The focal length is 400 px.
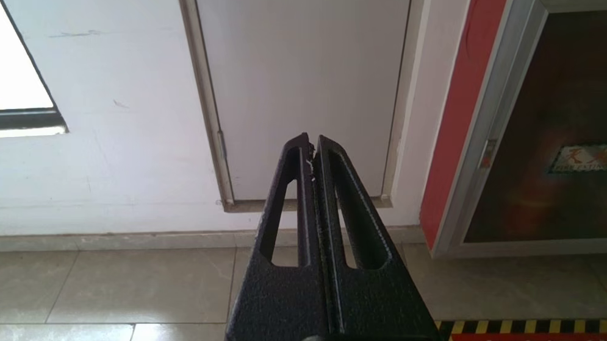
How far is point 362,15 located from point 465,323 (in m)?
0.953

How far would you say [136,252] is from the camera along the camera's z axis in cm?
144.0

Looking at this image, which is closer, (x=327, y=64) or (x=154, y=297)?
(x=327, y=64)

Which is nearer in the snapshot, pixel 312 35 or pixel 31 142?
pixel 312 35

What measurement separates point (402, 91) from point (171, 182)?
0.762 metres

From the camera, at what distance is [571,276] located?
134.7cm

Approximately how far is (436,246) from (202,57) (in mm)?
859

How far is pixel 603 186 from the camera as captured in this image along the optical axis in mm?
1069

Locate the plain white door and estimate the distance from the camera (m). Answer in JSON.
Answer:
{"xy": [307, 64], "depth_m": 1.038}

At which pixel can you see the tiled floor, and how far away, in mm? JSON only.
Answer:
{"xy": [69, 288], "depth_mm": 1339}

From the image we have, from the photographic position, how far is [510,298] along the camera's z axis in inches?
51.17

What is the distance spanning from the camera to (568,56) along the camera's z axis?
819 millimetres

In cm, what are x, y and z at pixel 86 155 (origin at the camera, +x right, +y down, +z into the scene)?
(-67.1, -4.7, 118.1)

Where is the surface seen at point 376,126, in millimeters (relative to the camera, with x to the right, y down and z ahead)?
(210, -131, 1179)

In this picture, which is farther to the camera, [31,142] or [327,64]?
[31,142]

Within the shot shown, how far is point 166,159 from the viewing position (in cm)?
120.0

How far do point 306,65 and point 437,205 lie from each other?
552mm

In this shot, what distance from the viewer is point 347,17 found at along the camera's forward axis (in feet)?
3.156

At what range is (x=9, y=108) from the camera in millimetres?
1141
